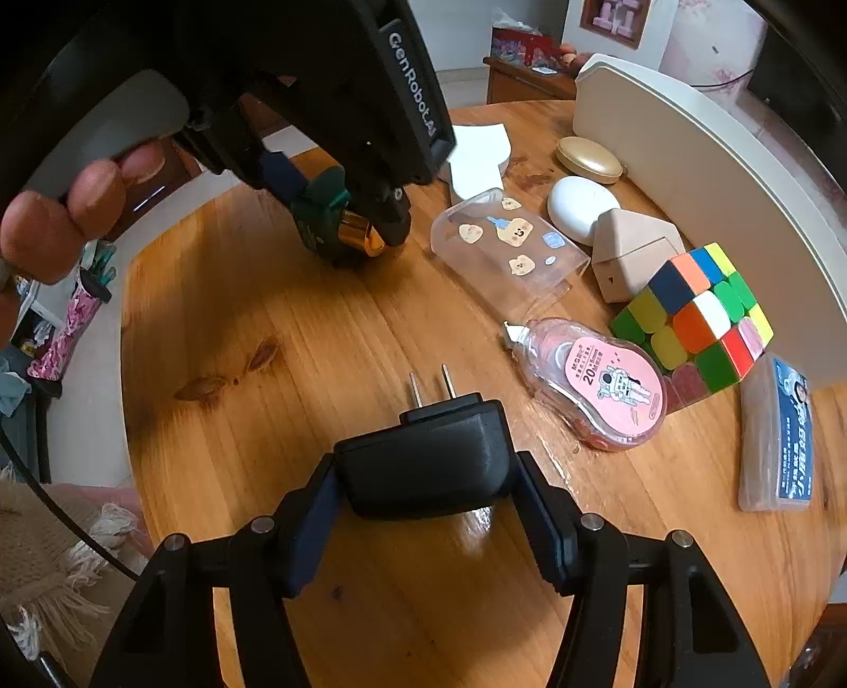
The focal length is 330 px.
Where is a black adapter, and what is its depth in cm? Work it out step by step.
Location: (448, 457)
Edges: (338, 467), (507, 425)
Size in pixels = sqrt((507 - 338)^2 + (467 - 425)^2) = 174 px
Actual size ≈ 5.6 cm
Distance from the camera = focal length * actual size / size in pixels = 330 * 5.6 / 174 = 10.6 cm
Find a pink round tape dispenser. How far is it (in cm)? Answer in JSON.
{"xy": [604, 385], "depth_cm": 11.5}
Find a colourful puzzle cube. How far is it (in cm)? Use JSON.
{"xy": [698, 318], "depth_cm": 8.8}
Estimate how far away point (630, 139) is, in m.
0.157
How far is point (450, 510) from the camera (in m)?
0.097
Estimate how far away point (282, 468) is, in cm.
11.9
